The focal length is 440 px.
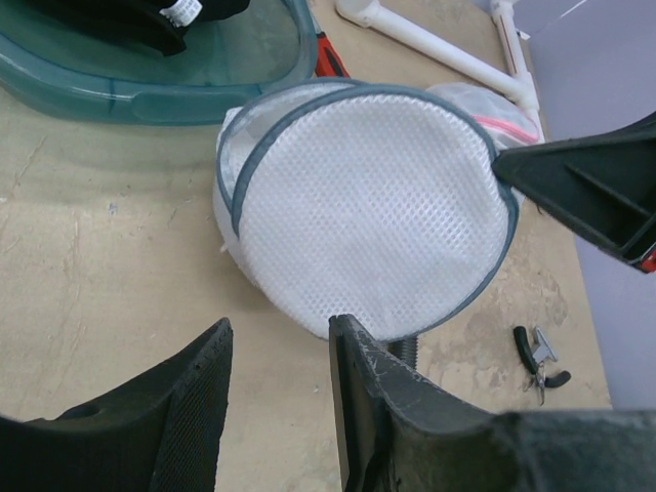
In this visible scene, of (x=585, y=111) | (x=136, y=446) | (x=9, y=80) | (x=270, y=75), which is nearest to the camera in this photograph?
(x=136, y=446)

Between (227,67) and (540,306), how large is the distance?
499 millimetres

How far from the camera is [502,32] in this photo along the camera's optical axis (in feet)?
2.480

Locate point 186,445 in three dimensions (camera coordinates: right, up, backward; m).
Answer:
(-0.028, -0.039, -0.084)

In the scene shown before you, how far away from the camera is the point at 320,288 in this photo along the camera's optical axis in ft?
0.884

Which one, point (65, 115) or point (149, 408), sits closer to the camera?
point (149, 408)

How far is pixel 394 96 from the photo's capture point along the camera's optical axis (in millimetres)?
231

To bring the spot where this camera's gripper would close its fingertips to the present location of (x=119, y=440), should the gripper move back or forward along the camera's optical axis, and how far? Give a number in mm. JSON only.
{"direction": "back", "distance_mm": 90}

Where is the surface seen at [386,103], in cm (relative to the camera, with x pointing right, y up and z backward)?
(3.0, 7.4, -23.1)

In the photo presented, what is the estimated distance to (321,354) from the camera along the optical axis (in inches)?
14.76

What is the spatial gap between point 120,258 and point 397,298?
18.9cm

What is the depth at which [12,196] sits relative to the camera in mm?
269

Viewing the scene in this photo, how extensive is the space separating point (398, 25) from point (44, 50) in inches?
15.71

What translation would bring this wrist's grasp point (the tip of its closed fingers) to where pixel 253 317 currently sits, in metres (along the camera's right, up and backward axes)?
(-0.046, -0.030, -0.199)

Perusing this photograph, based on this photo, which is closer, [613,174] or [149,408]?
[149,408]

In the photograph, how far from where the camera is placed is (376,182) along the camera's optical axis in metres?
0.247

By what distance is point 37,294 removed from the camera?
26.2 cm

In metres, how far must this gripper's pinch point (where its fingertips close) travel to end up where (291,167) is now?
0.117

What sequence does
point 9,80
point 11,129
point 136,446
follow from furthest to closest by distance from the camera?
1. point 11,129
2. point 9,80
3. point 136,446

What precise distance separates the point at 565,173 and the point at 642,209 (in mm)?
40

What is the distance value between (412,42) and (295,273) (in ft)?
1.422

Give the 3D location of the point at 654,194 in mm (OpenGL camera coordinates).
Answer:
(167, 26, -230)

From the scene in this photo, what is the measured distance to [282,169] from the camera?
0.242m

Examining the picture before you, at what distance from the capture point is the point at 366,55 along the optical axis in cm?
52.8

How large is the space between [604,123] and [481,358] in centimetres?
50.4

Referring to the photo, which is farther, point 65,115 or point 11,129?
point 65,115

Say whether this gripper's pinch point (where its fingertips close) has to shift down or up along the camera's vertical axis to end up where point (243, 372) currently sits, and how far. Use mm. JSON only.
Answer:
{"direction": "down", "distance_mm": 69}
